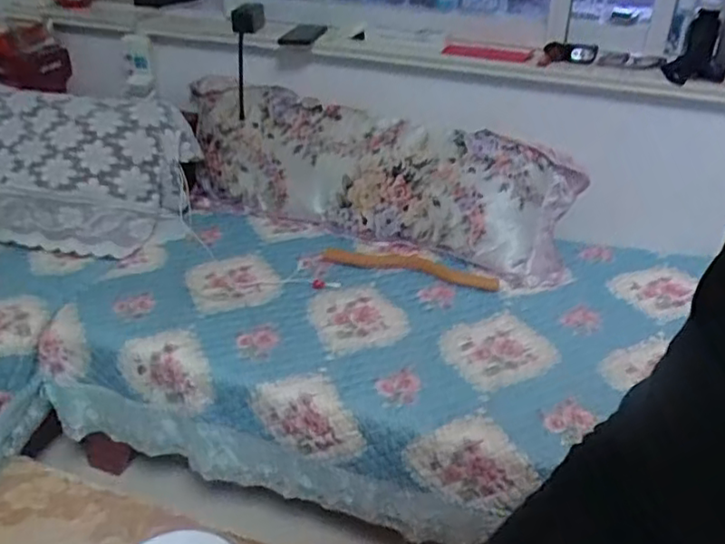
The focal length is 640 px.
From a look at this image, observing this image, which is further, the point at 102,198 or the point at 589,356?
the point at 102,198

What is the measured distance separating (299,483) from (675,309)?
813 mm

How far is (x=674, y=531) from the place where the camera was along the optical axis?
340 millimetres

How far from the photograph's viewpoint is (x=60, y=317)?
130.1cm

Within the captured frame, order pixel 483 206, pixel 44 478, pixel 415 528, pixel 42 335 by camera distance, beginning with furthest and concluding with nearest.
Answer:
1. pixel 483 206
2. pixel 42 335
3. pixel 415 528
4. pixel 44 478

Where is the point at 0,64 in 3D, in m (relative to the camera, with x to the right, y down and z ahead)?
(-0.975, -0.559, 1.792)

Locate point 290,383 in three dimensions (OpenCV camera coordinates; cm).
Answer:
(-12.5, 19.4, 112.5)

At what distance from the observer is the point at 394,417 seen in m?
1.05

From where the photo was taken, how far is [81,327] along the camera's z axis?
127.9 centimetres

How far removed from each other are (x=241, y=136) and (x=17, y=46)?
0.68m

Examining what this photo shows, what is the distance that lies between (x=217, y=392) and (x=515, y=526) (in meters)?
0.84

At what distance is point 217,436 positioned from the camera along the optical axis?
47.49 inches

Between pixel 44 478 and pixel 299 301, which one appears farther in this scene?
pixel 299 301

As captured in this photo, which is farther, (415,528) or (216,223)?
(216,223)

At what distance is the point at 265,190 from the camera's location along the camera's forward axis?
1642 millimetres

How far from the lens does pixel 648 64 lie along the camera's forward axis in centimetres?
139.4

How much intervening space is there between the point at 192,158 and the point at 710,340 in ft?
4.55

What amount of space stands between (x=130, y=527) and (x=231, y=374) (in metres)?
0.40

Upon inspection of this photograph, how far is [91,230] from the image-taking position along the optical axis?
145.3 cm

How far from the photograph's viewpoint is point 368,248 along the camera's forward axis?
4.870 ft

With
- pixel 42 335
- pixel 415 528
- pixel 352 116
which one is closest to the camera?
pixel 415 528

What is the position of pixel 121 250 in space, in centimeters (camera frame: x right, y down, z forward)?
(-53.9, -4.8, 147.3)

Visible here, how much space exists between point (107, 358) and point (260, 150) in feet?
2.06
